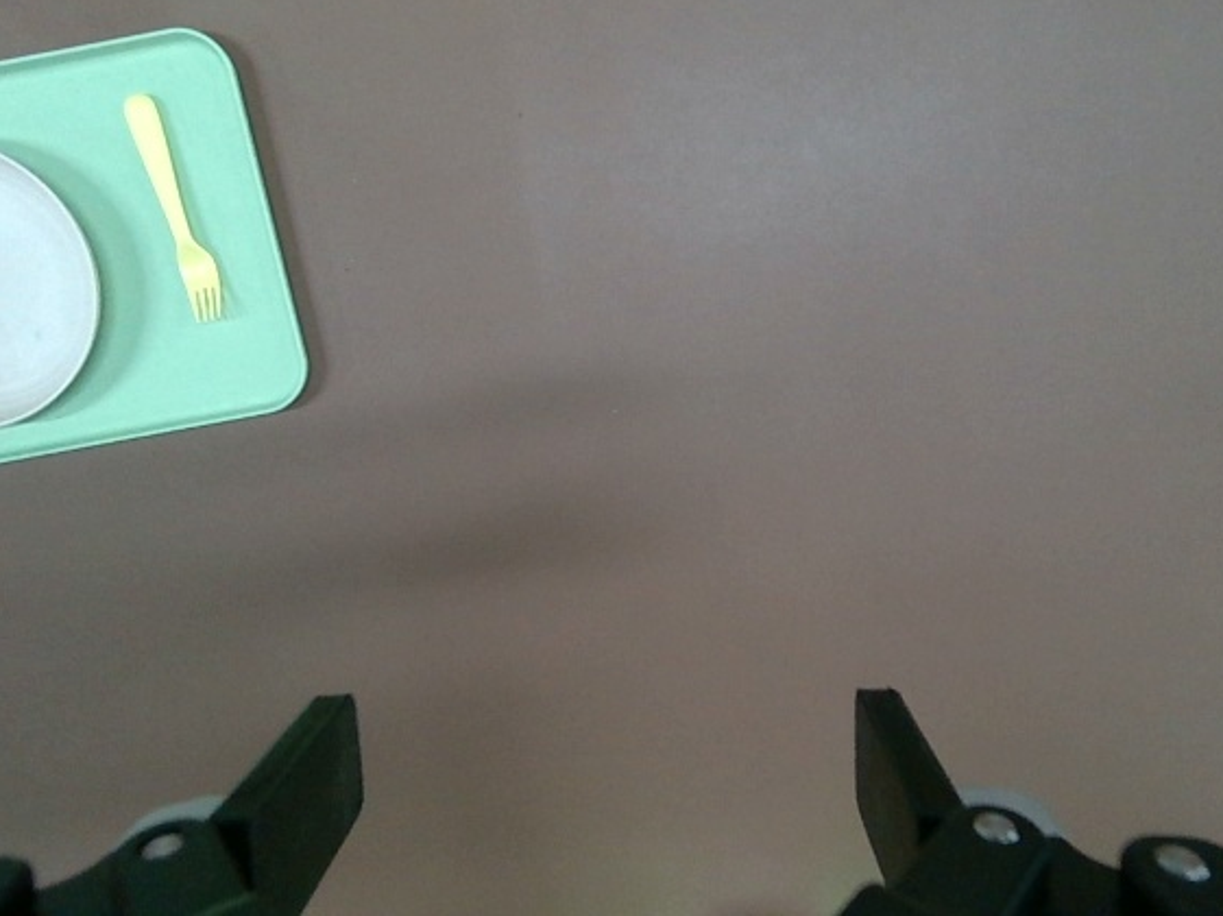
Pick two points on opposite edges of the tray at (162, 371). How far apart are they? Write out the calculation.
Actual span ~ 26.8 cm
Edge pixels: (67, 50), (138, 436)
Span in pixels = sqrt((138 - 67)**2 + (436 - 50)**2) = 392 px
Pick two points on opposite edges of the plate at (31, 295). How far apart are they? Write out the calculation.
Actual span ~ 16.9 cm
Edge pixels: (30, 173), (30, 415)
Span in pixels = 415 - 173 = 242 px
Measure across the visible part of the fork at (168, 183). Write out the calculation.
Actual span ~ 15.8 cm
Edge pixels: (137, 94), (215, 318)
Span in pixels = sqrt((215 - 137)**2 + (318 - 94)**2) = 237 px
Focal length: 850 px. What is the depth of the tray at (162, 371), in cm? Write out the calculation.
Depth = focal length * actual span / span in pixels = 850 * 26.8 / 392 = 58.1 cm
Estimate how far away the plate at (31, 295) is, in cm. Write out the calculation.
Depth = focal length * actual span / span in pixels = 850 * 16.9 / 242 = 59.4 cm
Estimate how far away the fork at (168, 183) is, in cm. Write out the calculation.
Depth = focal length * actual span / span in pixels = 850 * 15.8 / 237 = 56.7 cm
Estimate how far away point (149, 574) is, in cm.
63.0
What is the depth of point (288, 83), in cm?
57.3
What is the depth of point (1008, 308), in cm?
60.0
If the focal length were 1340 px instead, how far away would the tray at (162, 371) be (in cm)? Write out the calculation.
Depth = focal length * actual span / span in pixels = 1340 * 26.8 / 392 = 91.6 cm
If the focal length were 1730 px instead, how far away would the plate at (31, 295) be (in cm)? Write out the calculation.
Depth = focal length * actual span / span in pixels = 1730 * 16.9 / 242 = 120.8 cm
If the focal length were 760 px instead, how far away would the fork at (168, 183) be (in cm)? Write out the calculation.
Depth = focal length * actual span / span in pixels = 760 * 15.8 / 237 = 50.7 cm
